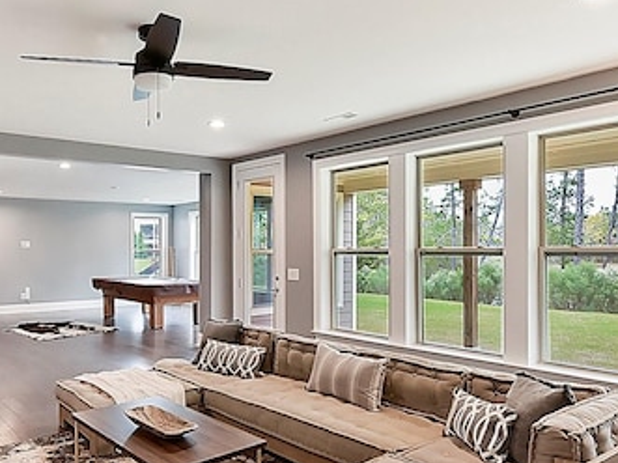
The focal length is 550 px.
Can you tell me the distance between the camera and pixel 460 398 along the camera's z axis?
3036mm

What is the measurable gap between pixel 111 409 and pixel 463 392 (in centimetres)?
200

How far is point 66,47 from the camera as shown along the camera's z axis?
123 inches

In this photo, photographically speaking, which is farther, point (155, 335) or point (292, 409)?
point (155, 335)

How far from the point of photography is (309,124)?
5.48m

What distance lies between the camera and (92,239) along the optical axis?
12.2 m

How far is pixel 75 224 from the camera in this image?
1188cm

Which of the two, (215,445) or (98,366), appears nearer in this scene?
(215,445)

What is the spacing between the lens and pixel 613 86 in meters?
4.09

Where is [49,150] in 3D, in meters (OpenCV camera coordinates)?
(-2.74, -0.86, 5.50)

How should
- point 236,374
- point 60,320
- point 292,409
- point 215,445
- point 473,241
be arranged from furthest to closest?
point 60,320 > point 473,241 > point 236,374 > point 292,409 > point 215,445

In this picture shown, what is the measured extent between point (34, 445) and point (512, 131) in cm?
426

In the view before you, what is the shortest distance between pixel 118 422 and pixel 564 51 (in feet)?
11.4

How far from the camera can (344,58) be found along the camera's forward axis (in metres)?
3.64

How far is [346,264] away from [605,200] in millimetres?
2562

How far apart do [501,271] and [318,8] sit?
2894 mm

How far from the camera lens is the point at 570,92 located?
4.30 meters

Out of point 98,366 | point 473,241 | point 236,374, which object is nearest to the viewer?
point 236,374

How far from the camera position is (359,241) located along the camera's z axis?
6.05m

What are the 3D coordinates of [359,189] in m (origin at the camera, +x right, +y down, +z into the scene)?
(0.50, -0.44, 6.08)

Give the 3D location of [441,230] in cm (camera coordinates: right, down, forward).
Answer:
(116, 0, 529)

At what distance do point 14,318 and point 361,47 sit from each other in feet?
30.9
